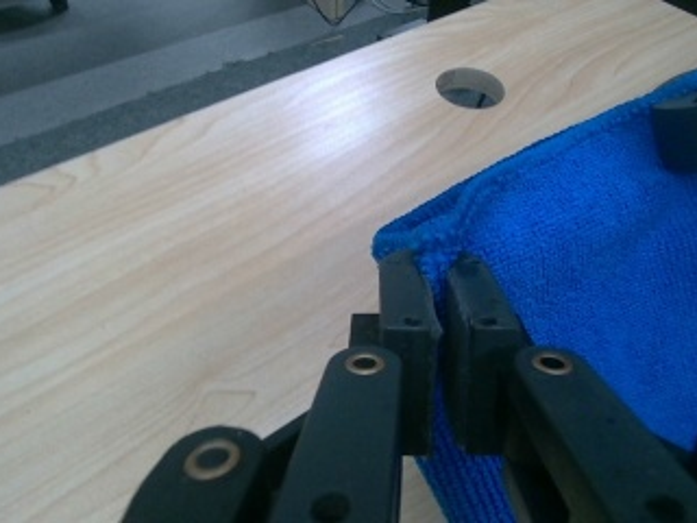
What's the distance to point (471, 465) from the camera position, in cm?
9.4 cm
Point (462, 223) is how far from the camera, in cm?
11.5 cm
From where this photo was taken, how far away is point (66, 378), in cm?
20.7 cm
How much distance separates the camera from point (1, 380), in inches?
8.1 in
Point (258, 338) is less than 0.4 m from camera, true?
Yes
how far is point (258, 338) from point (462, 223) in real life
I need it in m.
0.131 m
